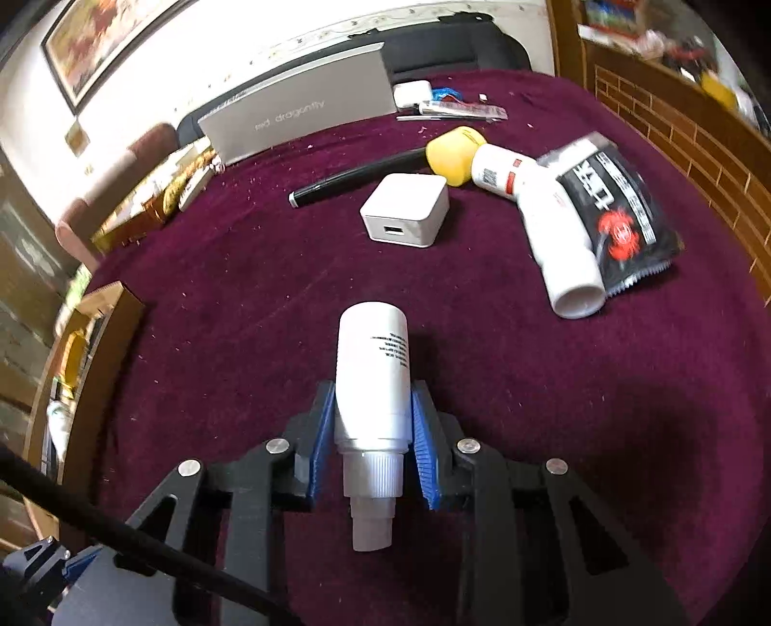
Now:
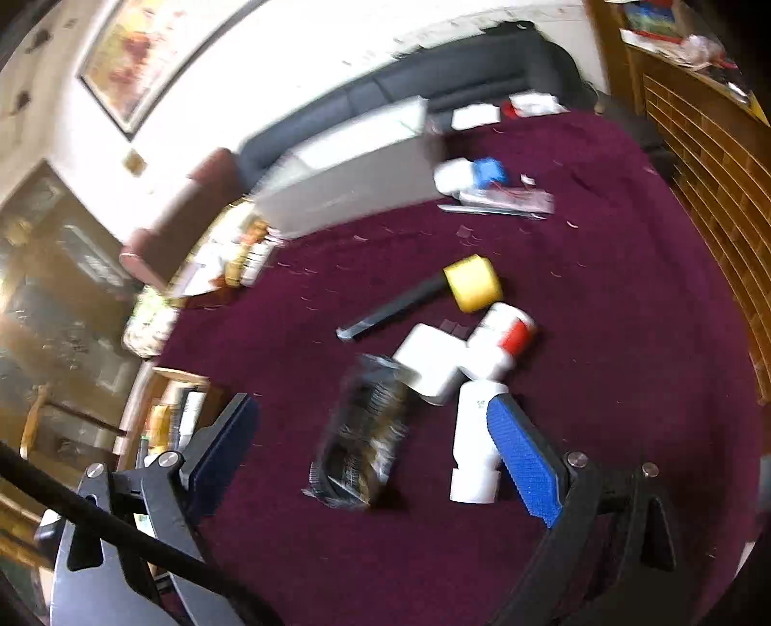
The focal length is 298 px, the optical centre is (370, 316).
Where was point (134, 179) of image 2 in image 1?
[75, 156]
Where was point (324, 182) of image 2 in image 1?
[279, 95]
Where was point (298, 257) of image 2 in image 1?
[241, 174]
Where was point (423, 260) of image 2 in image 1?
[382, 149]
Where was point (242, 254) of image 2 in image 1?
[180, 181]
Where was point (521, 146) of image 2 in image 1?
[474, 85]
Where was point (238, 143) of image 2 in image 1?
[180, 117]
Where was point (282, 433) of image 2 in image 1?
[210, 326]
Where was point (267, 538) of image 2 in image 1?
hidden
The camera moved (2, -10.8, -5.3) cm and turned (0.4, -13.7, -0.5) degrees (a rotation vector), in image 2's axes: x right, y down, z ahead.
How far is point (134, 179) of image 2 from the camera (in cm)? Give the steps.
In image 1: (75, 156)
Lens distortion: too large to triangulate
Estimated depth: about 177.6 cm
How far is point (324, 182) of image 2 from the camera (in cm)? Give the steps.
In image 1: (279, 95)
Lens distortion: too large to triangulate
Estimated depth: about 37.8 cm
